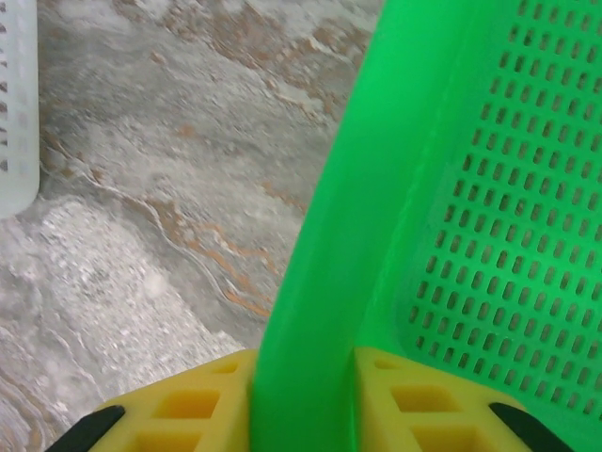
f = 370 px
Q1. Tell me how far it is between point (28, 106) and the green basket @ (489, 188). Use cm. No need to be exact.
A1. That's roughly 21 cm.

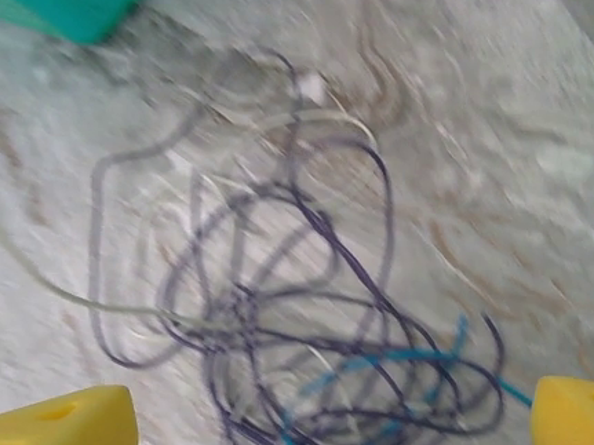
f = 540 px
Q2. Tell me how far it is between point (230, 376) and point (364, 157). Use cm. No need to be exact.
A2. That's roughly 11 cm.

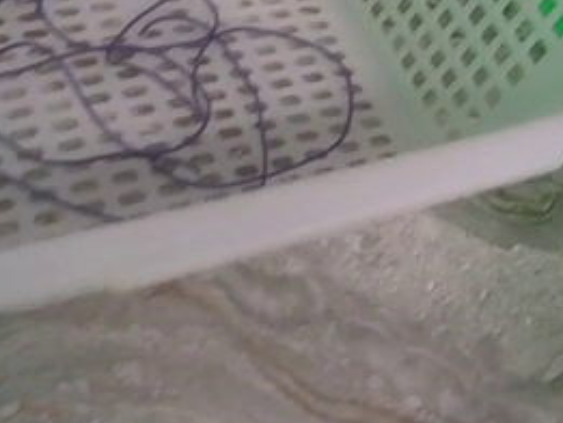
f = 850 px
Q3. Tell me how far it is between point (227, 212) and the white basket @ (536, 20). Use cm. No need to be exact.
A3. That's roughly 16 cm.

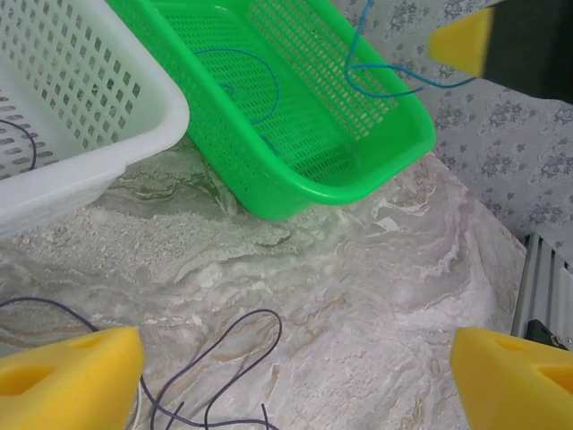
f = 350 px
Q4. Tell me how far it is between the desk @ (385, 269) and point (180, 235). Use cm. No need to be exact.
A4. That's roughly 22 cm.

